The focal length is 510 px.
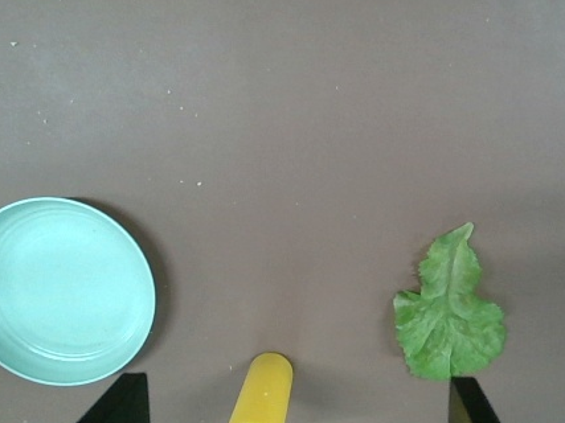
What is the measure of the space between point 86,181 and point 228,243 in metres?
0.156

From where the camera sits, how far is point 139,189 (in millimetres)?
539

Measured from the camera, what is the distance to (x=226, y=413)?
576 millimetres

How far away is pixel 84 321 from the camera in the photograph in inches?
22.23

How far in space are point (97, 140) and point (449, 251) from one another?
37.3 cm

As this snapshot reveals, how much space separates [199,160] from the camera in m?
0.527

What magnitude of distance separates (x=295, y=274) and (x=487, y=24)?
315 mm

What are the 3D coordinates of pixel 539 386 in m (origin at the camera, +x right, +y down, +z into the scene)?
(0.281, 0.193, 0.535)

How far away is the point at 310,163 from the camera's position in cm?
51.5

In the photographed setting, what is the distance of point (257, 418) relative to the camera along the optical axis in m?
0.437

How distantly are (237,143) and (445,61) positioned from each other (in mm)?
220

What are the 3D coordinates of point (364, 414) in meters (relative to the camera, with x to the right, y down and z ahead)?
(0.091, 0.224, 0.561)

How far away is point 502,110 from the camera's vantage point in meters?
0.486

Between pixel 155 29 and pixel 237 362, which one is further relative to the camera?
pixel 237 362

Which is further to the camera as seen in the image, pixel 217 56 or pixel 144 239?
pixel 144 239

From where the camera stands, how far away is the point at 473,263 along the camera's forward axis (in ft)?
1.666
